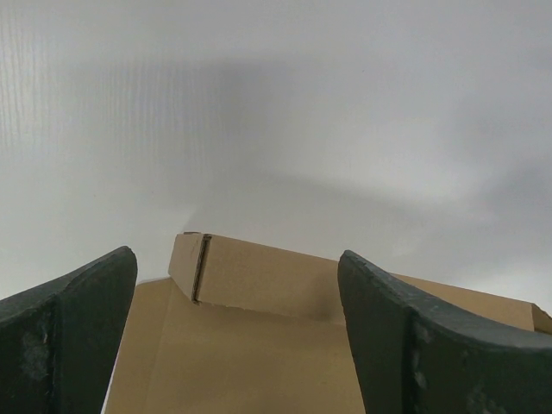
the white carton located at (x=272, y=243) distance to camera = No white carton visible
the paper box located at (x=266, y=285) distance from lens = 16 centimeters
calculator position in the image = Not in view
